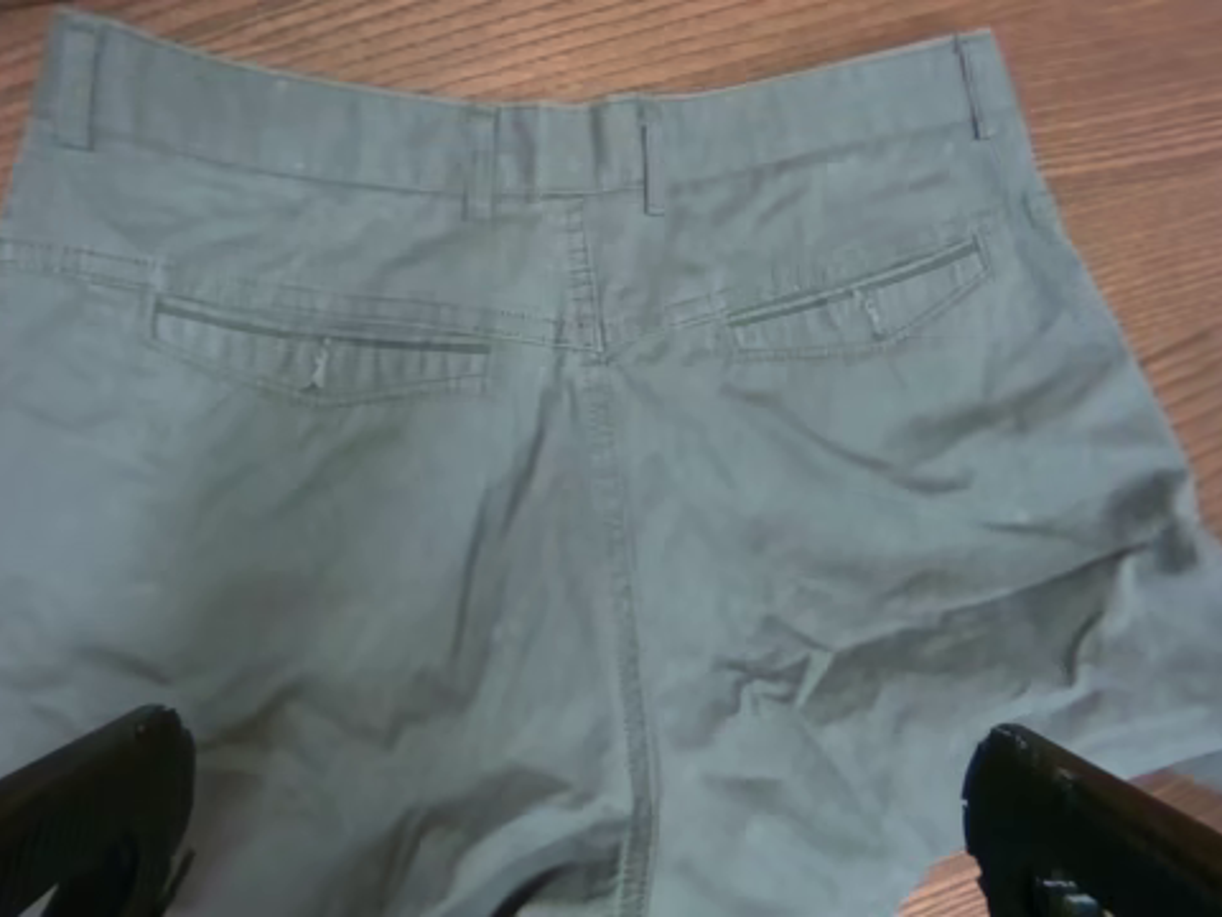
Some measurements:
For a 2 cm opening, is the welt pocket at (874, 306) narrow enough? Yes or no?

no

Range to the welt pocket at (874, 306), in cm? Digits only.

38.7

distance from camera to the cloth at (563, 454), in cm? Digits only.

35.4

